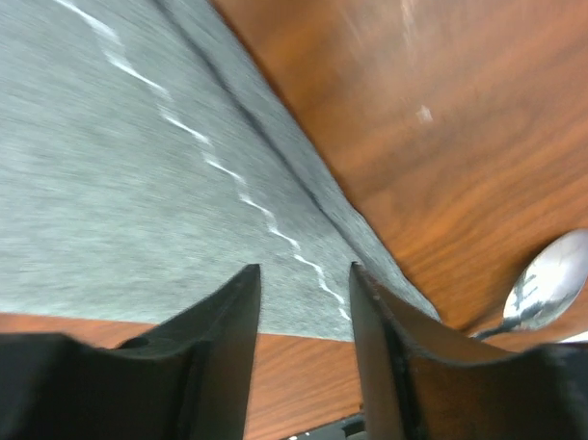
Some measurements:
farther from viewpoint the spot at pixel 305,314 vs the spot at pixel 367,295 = spot at pixel 305,314
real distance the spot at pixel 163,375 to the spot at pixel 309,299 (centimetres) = 14.8
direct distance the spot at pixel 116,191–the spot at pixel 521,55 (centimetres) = 15.8
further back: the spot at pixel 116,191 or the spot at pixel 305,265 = spot at pixel 305,265
